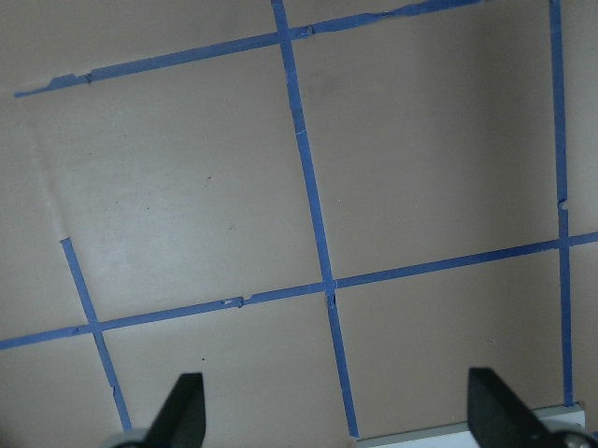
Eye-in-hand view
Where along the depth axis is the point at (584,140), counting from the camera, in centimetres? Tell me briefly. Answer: I'd say 40.7 cm.
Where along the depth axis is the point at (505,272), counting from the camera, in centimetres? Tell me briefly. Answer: I'd say 44.0 cm.
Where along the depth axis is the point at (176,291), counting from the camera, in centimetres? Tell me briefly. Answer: I'd say 44.2 cm.
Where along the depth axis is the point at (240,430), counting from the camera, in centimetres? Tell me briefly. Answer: I'd say 48.5 cm.
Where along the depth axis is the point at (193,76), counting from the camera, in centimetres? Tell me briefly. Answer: I'd say 38.9 cm.
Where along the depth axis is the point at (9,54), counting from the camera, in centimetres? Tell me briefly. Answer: I'd say 38.3 cm.
